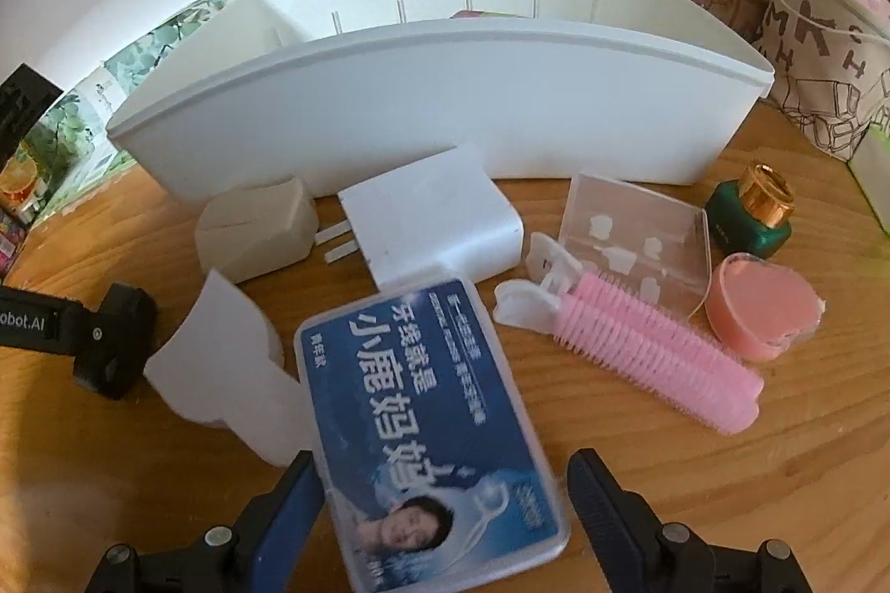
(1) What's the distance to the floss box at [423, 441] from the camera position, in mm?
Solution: 99 millimetres
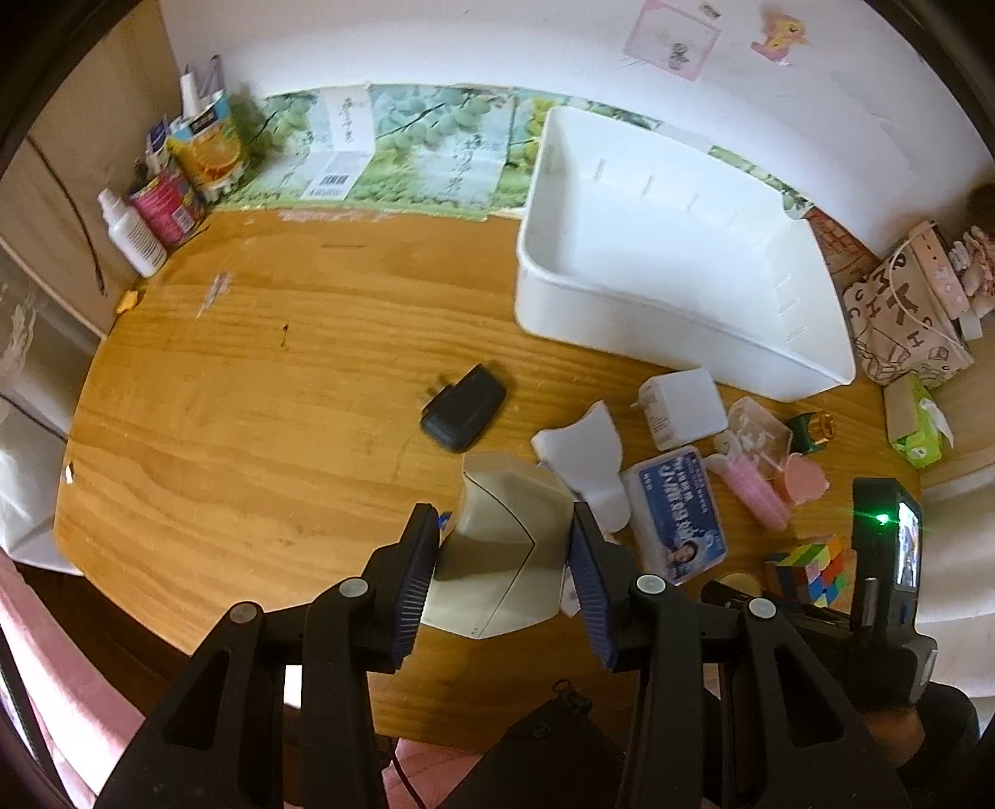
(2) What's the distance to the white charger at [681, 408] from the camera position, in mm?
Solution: 260 millimetres
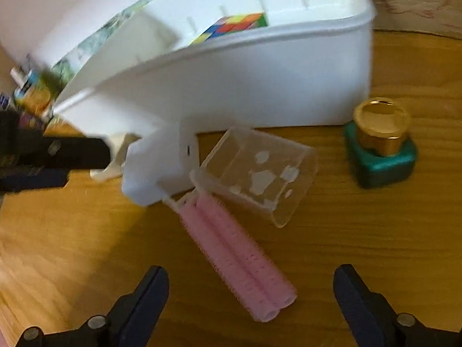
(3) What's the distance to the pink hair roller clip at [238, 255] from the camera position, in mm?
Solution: 133 millimetres
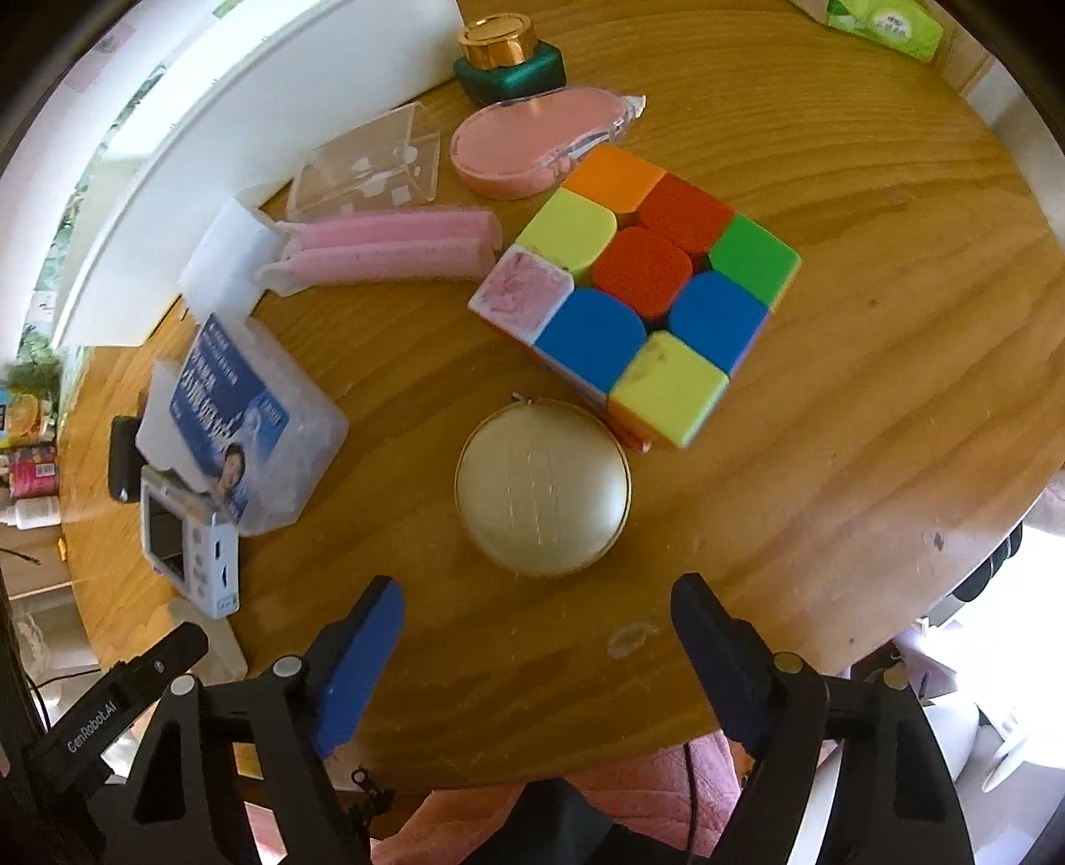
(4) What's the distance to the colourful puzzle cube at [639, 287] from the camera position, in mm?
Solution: 76 millimetres
